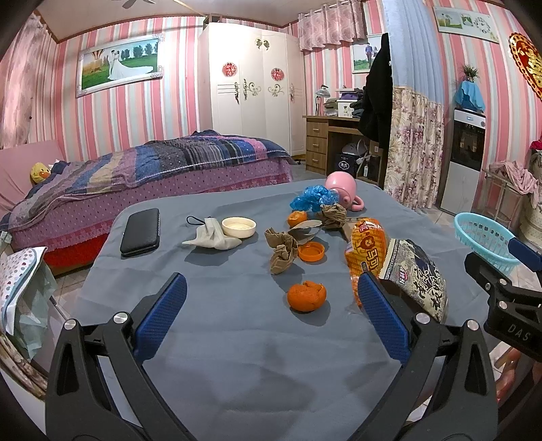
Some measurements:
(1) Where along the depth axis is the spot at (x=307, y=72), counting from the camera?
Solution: Around 2796mm.
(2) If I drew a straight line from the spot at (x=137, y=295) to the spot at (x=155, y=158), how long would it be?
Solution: Roughly 1108mm.
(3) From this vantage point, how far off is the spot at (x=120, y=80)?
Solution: The camera is 1854mm from the spot at (x=120, y=80).
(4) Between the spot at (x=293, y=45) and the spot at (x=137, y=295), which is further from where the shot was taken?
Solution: The farther one is the spot at (x=293, y=45).
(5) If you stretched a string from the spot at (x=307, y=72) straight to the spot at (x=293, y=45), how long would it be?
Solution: ~529mm
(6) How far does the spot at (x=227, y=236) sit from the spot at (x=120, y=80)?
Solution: My estimate is 3153mm.
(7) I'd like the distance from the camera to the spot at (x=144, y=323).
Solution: 63mm.
